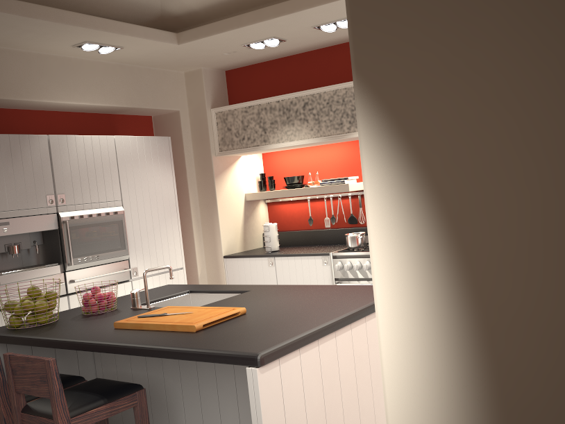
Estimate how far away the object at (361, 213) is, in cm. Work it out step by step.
Endpoints: (358, 194), (364, 224)
Physical size: about 31.9 cm
Apparent size = sqrt((364 - 358)^2 + (224 - 194)^2) = 31 px
Focal length: about 620 px
Depth = focal length * physical size / apparent size = 620 * 31.9 / 31 = 638.0 cm
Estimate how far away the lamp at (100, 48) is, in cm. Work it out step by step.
Endpoints: (76, 45), (115, 51)
Physical size: about 32.7 cm
Apparent size = sqrt((115 - 76)^2 + (51 - 45)^2) = 39 px
Depth = focal length * physical size / apparent size = 620 * 32.7 / 39 = 519.8 cm
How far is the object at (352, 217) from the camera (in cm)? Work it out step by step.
Endpoints: (351, 194), (351, 224)
Physical size: about 32.5 cm
Apparent size = 224 - 194 = 30 px
Depth = focal length * physical size / apparent size = 620 * 32.5 / 30 = 671.7 cm
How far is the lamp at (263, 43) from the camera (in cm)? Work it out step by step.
Endpoints: (246, 46), (285, 40)
Physical size: about 36.1 cm
Apparent size = sqrt((285 - 246)^2 + (46 - 40)^2) = 39 px
Depth = focal length * physical size / apparent size = 620 * 36.1 / 39 = 573.9 cm
